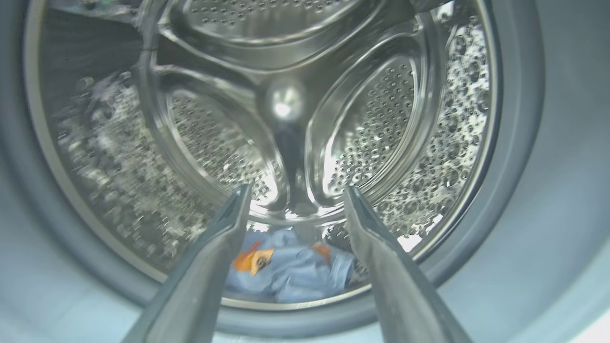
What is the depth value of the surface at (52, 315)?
5.4 inches
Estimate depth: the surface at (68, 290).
6.0 inches
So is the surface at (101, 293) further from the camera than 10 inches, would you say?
nope
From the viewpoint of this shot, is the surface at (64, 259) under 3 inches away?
nope
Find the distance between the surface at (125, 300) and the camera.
7.0 inches
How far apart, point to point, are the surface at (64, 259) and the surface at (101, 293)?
1.4 inches
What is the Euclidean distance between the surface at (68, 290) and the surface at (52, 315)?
0.7 inches
